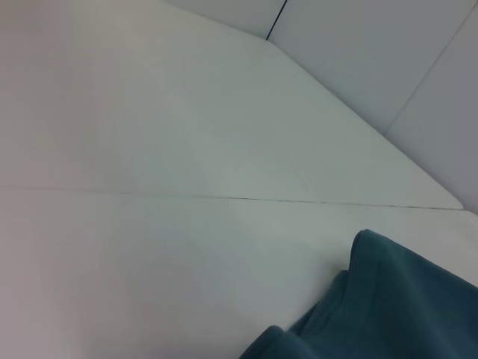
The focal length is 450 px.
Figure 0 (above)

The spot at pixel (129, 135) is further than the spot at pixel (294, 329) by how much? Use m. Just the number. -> 0.109
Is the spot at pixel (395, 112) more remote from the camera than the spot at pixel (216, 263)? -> yes
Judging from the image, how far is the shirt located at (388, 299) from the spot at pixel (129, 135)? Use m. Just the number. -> 0.249
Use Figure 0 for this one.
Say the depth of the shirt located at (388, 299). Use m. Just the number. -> 0.327
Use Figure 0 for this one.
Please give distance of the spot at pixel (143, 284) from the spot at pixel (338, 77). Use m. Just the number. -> 0.778
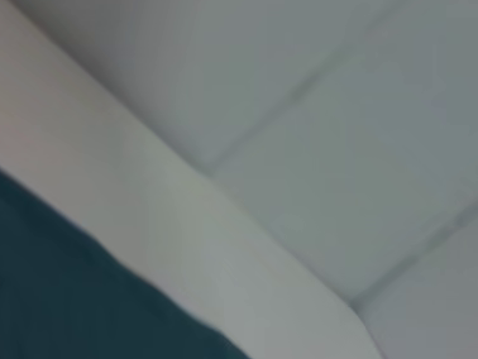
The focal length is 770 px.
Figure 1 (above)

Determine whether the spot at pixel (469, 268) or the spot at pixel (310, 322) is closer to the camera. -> spot at pixel (310, 322)
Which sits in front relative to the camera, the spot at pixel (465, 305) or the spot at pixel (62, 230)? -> spot at pixel (62, 230)
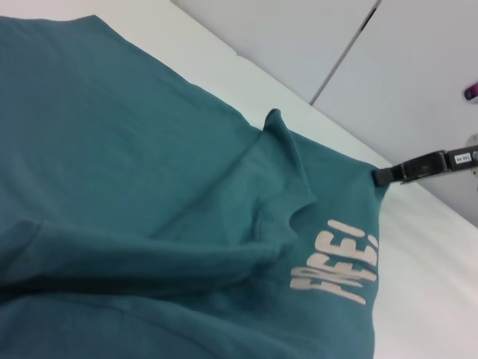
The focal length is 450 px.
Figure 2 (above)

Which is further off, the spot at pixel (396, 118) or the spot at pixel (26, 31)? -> spot at pixel (396, 118)
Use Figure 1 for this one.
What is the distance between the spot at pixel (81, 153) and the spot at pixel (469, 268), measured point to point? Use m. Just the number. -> 0.707
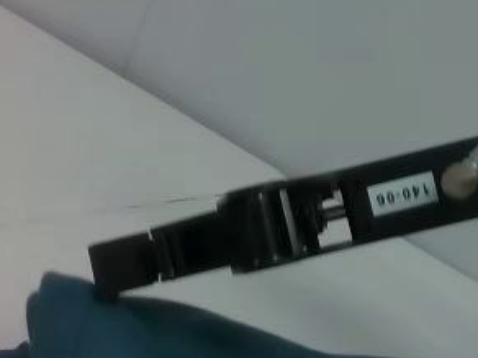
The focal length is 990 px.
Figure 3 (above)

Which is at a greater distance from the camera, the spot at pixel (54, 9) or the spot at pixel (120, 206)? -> spot at pixel (54, 9)
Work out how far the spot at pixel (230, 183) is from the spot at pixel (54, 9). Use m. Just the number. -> 0.317
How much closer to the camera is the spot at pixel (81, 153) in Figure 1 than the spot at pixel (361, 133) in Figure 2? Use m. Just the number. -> 0.183
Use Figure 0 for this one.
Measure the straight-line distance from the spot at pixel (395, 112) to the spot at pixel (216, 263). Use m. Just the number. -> 0.641
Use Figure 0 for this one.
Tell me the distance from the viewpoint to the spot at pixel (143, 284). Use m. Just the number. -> 0.265
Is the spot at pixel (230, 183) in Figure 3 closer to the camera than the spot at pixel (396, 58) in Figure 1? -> yes
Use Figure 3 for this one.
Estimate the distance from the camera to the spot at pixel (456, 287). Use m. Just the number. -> 0.715
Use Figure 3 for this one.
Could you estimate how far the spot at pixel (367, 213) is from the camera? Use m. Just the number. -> 0.346
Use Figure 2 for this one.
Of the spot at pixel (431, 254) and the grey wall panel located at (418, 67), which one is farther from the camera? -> grey wall panel located at (418, 67)
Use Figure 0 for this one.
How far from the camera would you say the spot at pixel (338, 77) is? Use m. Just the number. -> 0.942
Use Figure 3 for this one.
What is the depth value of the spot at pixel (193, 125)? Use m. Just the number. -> 0.852
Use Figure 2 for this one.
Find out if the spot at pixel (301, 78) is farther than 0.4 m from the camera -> yes
